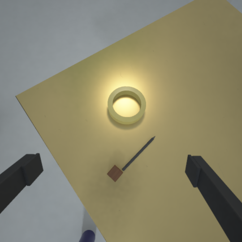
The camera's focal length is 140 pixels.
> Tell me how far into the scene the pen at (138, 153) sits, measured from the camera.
Depth: 13.4 in.
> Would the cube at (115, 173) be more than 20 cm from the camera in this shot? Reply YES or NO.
YES.
